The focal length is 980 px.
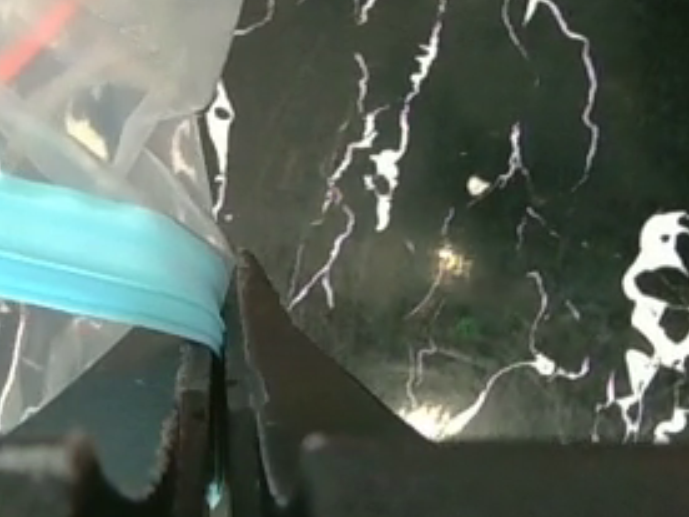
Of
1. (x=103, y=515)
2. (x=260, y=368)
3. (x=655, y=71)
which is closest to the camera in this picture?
(x=103, y=515)

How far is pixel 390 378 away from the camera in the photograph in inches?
13.06

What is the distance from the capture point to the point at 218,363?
103 mm

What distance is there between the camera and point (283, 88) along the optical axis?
0.339m

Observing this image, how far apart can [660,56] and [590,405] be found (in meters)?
0.105

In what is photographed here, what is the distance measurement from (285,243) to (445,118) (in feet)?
0.234

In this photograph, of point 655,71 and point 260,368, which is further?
point 655,71

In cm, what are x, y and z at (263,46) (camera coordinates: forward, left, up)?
(34.1, 2.9, 7.5)

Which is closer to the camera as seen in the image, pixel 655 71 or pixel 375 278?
pixel 655 71

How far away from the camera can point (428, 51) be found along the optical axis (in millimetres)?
317

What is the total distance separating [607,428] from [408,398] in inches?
2.44

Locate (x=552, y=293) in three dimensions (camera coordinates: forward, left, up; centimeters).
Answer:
(30.8, -6.2, -1.0)

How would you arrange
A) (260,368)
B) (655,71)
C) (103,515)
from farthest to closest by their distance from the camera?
(655,71)
(260,368)
(103,515)

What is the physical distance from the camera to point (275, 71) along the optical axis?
34.0 cm

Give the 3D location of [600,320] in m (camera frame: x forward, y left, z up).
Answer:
(0.303, -0.075, -0.018)

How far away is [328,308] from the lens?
339mm

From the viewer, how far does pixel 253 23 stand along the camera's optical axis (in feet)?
1.119

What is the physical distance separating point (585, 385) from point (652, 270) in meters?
0.040

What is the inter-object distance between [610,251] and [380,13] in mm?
105

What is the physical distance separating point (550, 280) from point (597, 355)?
0.025 meters

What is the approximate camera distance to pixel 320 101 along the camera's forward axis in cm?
33.4

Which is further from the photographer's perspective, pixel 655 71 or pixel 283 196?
pixel 283 196

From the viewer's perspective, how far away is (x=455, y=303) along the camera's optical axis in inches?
12.62
